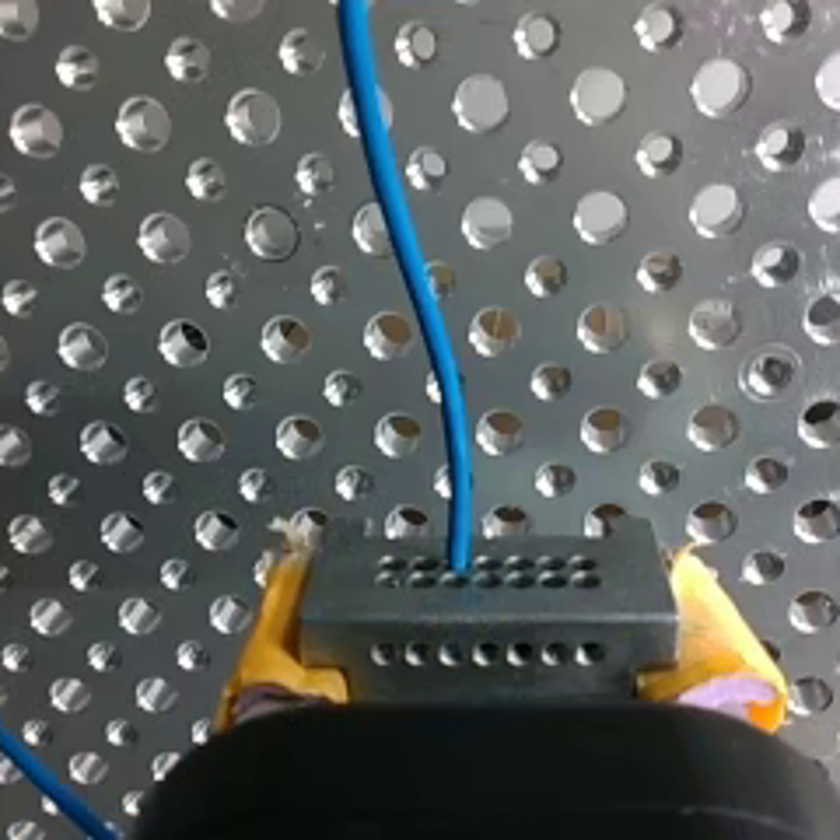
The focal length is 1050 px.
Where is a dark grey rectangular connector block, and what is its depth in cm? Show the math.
Pixel: (533, 628)
Opposite edges: (302, 612), (673, 612)
Size in the image = 673 - 302 = 371 px
Real size: about 4.0 cm
Distance from the camera = focal length * real size / size in the image = 1050 * 4.0 / 371 = 11.3 cm
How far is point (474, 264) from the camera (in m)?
0.192
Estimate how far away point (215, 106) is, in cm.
18.5
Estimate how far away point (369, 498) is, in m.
0.212
